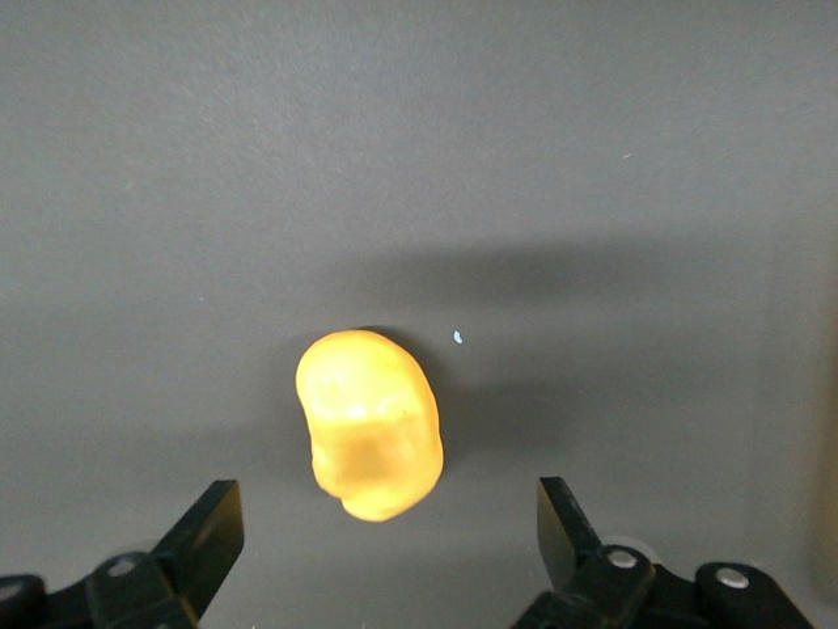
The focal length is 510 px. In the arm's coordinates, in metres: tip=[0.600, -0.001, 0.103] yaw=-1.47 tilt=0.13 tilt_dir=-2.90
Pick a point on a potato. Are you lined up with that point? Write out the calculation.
Potato: pixel (369, 419)
Spot straight below the gripper: (396, 433)
Gap right in the picture ≈ -0.011 m
Gap up in the picture ≈ 0.007 m
Picture right, in the arm's axes = (cos(yaw), sin(yaw)) = (cos(-1.47), sin(-1.47)) = (0.101, -0.995)
Picture up, in the arm's axes = (-sin(yaw), cos(yaw)) = (0.995, 0.101)
Move = gap right * picture right + gap up * picture up = -0.011 * (0.101, -0.995) + 0.007 * (0.995, 0.101) = (0.006, 0.012) m
Goal = tip + move = (0.600, -0.001) + (0.006, 0.012) = (0.606, 0.011) m
Distance to move = sqrt(0.006^2 + 0.012^2) = 0.013 m
Lined up (within 0.02 m)? 0.013 < 0.02, so yes
